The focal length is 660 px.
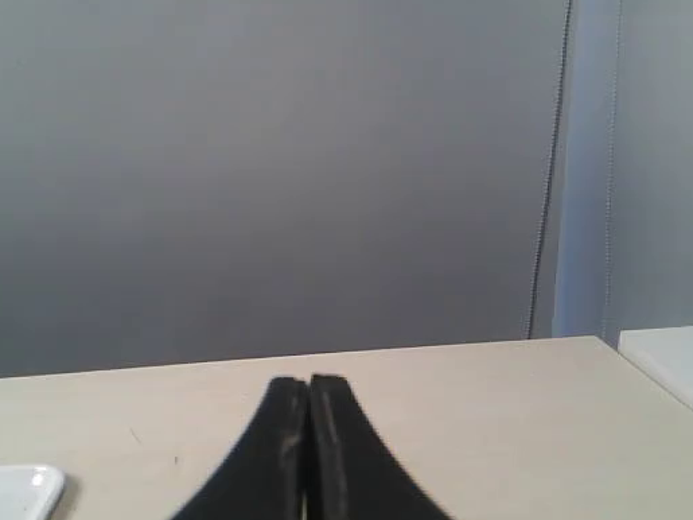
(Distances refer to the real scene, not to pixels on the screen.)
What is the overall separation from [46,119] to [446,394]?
598 mm

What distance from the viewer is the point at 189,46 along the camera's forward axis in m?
0.833

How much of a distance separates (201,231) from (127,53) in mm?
249

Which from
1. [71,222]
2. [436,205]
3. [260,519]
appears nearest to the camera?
[260,519]

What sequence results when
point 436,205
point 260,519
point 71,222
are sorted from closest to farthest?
point 260,519 < point 71,222 < point 436,205

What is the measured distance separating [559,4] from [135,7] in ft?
1.839

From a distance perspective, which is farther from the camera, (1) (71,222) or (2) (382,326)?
(2) (382,326)

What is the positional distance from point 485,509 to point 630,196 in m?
0.654

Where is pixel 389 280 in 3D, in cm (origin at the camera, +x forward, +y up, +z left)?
(99.2, -3.1, -6.4)

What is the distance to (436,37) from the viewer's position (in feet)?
2.935

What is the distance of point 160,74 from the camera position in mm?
837

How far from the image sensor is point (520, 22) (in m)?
0.913

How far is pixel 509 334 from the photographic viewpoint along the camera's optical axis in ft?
3.486

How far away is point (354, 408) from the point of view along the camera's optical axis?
101mm

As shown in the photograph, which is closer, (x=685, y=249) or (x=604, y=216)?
(x=685, y=249)

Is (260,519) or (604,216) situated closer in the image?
(260,519)

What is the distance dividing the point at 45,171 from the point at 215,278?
265 millimetres

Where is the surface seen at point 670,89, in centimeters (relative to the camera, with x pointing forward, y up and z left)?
(90.3, 22.5, -42.7)

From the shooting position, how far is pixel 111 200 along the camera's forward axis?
874mm

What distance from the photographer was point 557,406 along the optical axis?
0.599 m

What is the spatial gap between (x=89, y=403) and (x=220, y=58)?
1.510 feet

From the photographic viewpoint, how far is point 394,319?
3.319 feet

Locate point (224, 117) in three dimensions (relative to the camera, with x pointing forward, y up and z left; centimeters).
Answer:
(87.0, 18.9, 16.2)
